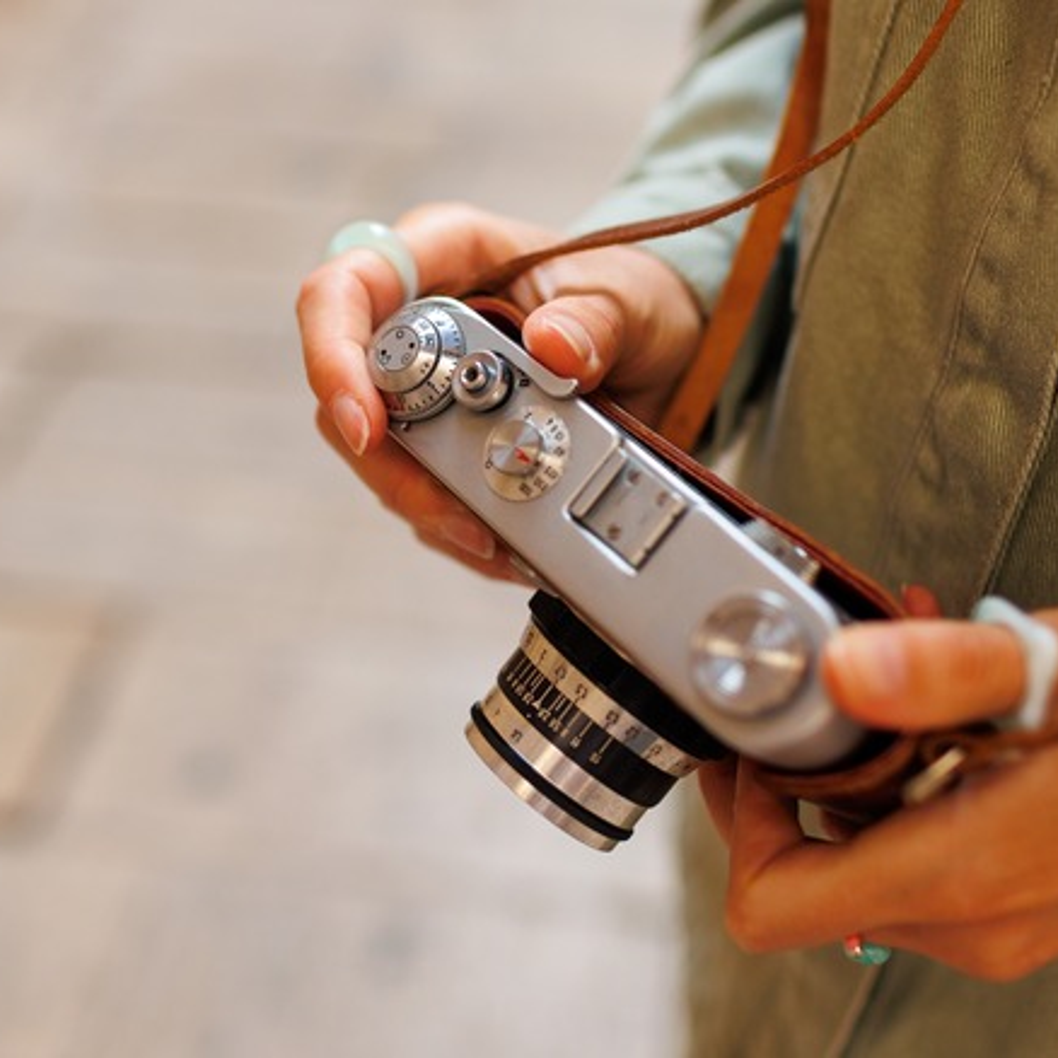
Q: Can the hand, opened 0.08 metres, get around the camera lens? True or false?
A: True
Q: wondering how long the silver film camera is
Reply in plain English.
A: From one end to the other, the silver film camera is roughly 0.128 metres.
Q: How far do you reckon the silver film camera near (609,583) is from the camera lens near (583,730)? Reply in plain English.
A: Measured point to point, the silver film camera near (609,583) and the camera lens near (583,730) are 0.046 metres apart.
Q: Compute the depth of the silver film camera in camera coordinates. Reply in plain English.
A: Relative to the camera, the silver film camera sits at a depth of 0.460 metres.
